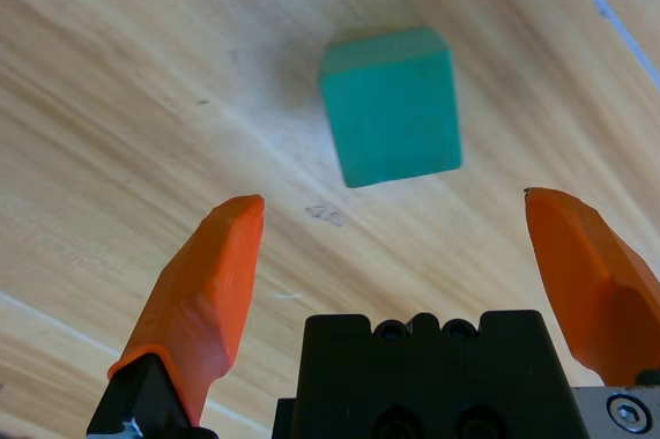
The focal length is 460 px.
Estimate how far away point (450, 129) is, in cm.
14.5
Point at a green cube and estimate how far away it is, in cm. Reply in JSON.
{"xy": [386, 84], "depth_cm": 13.8}
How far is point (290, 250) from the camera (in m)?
0.22
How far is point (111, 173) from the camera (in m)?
0.20
